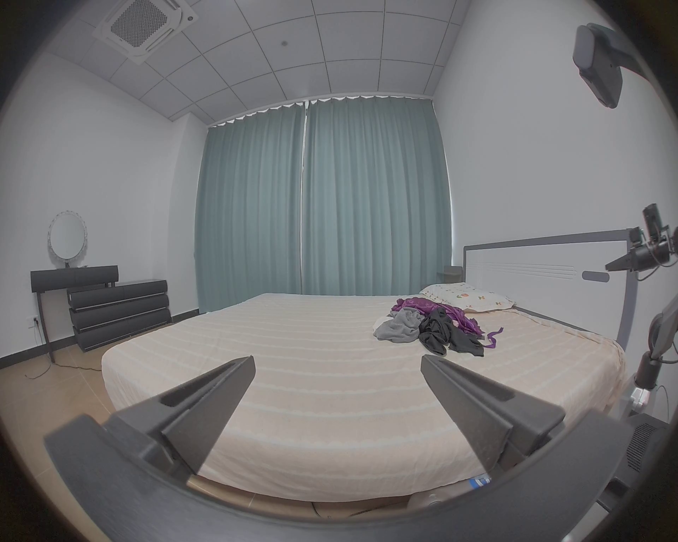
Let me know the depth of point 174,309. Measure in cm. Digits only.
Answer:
187.2
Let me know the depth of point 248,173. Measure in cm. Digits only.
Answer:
202.9
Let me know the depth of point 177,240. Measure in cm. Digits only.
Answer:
189.8
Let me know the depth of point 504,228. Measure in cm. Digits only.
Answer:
100.4
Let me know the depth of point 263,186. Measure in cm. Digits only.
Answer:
201.7
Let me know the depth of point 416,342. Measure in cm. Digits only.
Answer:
66.0
